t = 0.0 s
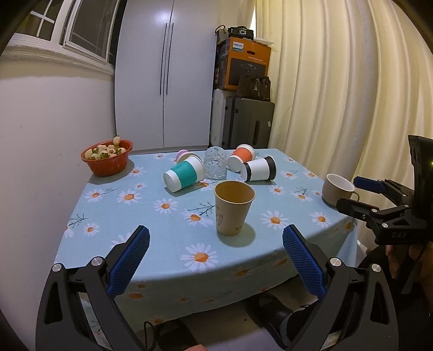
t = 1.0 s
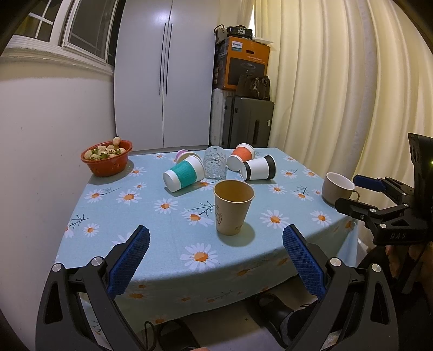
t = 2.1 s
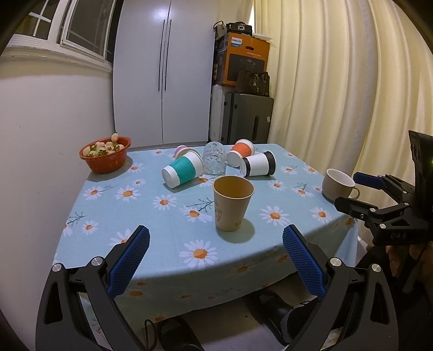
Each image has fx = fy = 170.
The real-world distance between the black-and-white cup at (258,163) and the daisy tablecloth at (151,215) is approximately 0.308 meters.
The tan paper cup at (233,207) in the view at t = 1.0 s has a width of 0.058 meters.
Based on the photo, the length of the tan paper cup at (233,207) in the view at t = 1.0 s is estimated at 0.101 meters.
